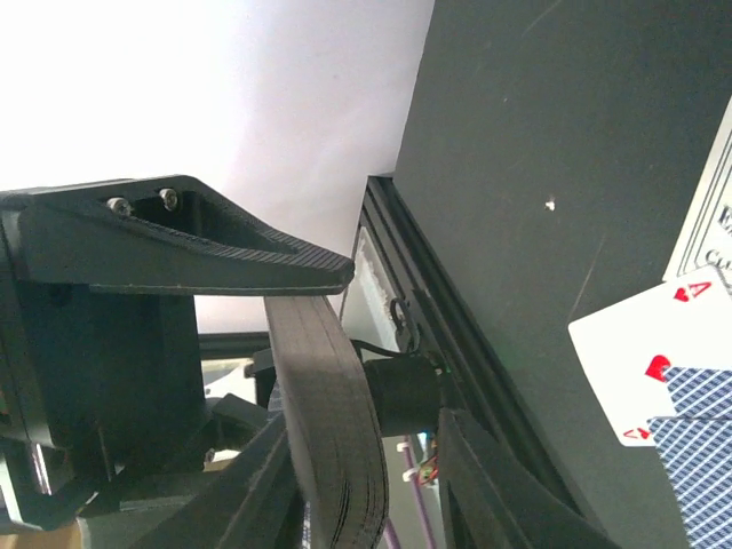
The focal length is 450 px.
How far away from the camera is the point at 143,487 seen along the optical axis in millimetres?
139

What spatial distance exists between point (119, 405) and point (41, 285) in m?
0.045

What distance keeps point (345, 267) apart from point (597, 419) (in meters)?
0.181

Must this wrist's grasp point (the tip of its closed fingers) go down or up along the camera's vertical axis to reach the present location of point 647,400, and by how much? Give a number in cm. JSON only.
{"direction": "down", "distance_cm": 2.1}

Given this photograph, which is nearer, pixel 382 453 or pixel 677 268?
pixel 382 453

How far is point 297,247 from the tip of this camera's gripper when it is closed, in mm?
56

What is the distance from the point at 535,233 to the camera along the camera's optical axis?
0.898 ft

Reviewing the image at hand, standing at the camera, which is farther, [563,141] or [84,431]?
[563,141]

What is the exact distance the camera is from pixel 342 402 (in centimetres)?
8.2

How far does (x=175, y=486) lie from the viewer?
139mm

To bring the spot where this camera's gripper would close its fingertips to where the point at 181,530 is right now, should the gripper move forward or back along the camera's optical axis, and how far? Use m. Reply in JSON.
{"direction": "back", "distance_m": 0.044}

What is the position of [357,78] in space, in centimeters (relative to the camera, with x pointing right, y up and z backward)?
(-0.4, 22.2, -50.2)

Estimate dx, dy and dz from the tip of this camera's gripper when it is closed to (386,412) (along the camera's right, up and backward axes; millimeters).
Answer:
(16, -70, -243)

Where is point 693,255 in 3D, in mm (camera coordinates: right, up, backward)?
(120, 7, -160)

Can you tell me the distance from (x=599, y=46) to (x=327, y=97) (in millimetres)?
338

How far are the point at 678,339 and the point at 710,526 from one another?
0.074 meters

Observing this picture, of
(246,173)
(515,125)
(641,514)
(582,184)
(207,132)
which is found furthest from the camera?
(246,173)

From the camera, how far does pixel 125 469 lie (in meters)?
0.144

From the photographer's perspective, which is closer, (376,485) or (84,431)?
(376,485)

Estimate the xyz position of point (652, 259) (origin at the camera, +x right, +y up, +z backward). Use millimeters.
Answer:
(129, 8, -197)

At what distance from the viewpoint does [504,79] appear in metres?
0.302

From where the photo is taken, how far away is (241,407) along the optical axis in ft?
0.589

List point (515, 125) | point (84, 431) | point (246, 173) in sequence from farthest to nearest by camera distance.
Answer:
point (246, 173), point (515, 125), point (84, 431)

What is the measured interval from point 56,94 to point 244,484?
52.9 centimetres

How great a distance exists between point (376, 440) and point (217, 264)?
0.057 meters

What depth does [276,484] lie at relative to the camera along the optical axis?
6.5 centimetres

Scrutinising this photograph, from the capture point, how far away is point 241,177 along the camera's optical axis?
549 millimetres
